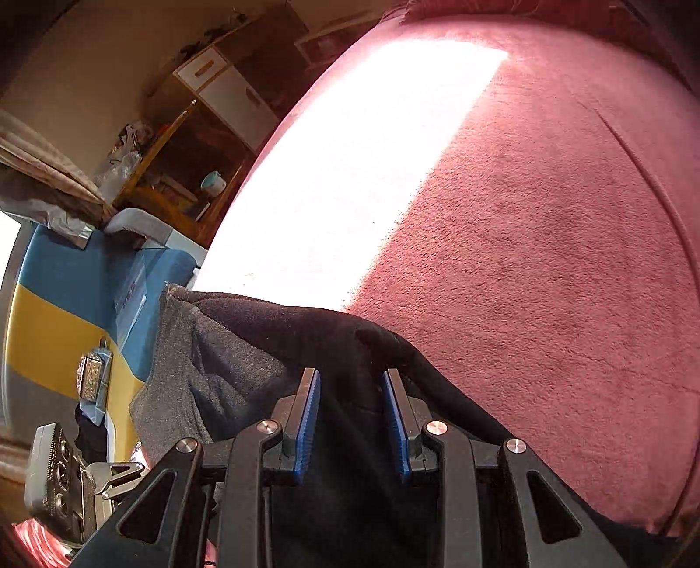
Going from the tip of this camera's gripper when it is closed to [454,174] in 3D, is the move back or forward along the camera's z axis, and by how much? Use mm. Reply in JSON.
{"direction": "forward", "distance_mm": 95}

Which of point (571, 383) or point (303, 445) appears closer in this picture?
point (303, 445)

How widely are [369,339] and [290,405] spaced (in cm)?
6.7

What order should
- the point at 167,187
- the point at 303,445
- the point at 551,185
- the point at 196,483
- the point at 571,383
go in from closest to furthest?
the point at 196,483, the point at 303,445, the point at 571,383, the point at 551,185, the point at 167,187

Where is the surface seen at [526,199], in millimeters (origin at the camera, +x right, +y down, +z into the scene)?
(156, -92, 184)

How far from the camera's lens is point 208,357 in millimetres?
204

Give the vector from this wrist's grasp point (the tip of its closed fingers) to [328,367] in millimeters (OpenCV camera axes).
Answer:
(-12, 1, 29)

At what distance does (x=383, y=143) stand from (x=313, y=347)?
25.9 centimetres

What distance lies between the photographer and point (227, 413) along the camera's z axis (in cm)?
17.9

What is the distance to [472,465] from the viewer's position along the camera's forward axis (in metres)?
0.063

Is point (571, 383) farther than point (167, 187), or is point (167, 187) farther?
point (167, 187)

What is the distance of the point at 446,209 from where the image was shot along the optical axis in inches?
8.44

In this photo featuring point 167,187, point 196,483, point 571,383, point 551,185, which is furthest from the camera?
point 167,187

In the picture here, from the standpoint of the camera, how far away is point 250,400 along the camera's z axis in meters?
0.176

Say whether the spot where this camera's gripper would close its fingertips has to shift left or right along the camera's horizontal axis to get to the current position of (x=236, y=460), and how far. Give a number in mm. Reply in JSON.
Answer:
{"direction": "left", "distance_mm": 34}

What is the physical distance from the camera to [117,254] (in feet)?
2.969

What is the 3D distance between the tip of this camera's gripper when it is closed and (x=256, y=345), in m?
0.093

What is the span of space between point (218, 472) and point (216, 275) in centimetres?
31.1

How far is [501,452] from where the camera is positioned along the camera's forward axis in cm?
6.8

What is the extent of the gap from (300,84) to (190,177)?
3.357 ft

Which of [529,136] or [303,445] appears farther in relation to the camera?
[529,136]

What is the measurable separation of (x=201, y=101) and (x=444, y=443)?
1.598 meters

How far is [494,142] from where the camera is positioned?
0.713 feet

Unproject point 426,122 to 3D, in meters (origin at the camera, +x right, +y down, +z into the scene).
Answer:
(0.097, -0.222, 0.266)

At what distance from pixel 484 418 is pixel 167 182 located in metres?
1.479

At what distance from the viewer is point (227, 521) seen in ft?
0.147

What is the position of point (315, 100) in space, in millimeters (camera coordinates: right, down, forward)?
(-60, -394, 411)
